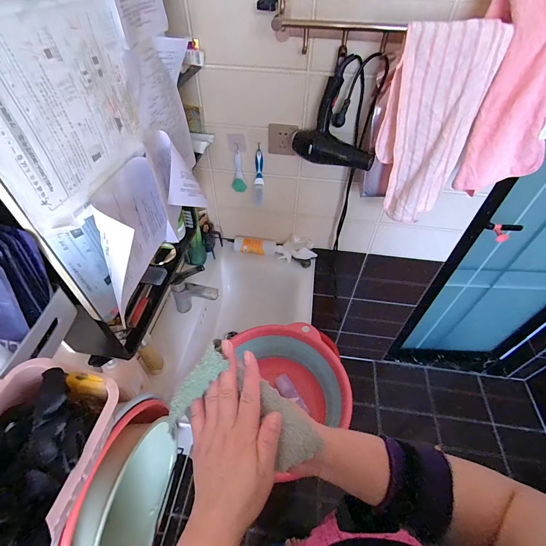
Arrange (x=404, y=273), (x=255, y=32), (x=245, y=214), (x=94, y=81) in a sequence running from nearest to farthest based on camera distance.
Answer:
(x=94, y=81)
(x=255, y=32)
(x=245, y=214)
(x=404, y=273)

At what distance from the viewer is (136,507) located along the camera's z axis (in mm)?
690

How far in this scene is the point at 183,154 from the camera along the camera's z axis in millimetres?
689

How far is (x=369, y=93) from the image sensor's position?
2.526 feet

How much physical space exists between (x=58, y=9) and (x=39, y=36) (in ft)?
0.140

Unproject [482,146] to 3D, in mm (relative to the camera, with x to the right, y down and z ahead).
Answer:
(484, -291, 685)

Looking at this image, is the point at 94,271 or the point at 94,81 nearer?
the point at 94,81

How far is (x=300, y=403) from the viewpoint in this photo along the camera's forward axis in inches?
31.28

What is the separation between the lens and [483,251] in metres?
1.166

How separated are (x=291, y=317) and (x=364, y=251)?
41.2cm

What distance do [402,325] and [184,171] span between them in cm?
135.8

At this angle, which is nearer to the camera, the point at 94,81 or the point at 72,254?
the point at 94,81

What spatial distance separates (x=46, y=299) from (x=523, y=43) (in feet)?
2.977

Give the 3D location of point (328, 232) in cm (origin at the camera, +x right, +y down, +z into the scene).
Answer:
(21.4, -15.4, 113.9)

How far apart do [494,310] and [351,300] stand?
74.7cm

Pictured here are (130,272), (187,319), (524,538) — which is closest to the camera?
(524,538)

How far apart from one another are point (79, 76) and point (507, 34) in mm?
727

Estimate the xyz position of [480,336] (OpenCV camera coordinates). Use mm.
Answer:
(1161, 358, 1661)

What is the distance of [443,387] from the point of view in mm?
1782

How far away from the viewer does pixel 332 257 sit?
4.191ft

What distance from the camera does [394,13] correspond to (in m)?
0.671

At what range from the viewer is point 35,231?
1.110 feet

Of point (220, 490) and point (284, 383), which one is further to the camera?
point (284, 383)
